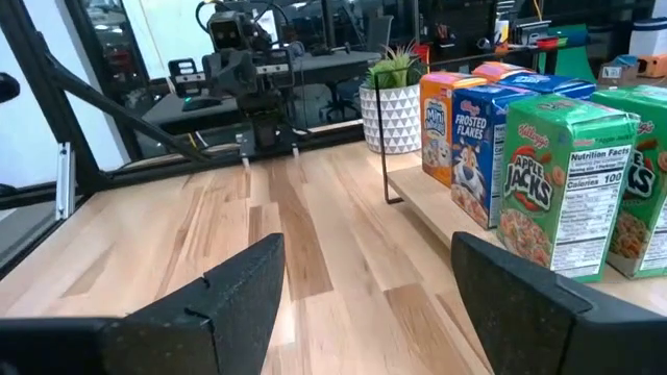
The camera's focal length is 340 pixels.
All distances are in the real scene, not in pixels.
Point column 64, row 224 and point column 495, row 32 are 233 centimetres apart.
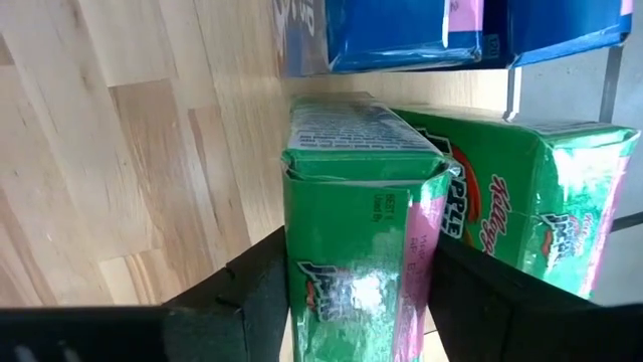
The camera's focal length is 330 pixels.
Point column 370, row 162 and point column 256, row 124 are 14 centimetres apart.
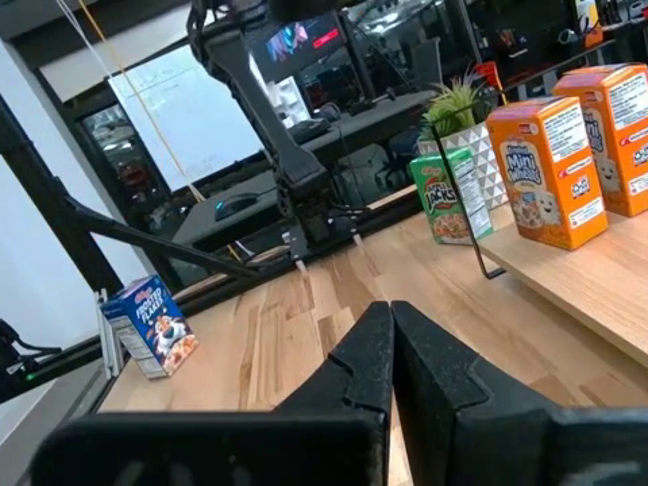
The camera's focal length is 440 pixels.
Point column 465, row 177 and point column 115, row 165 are 279 centimetres apart.
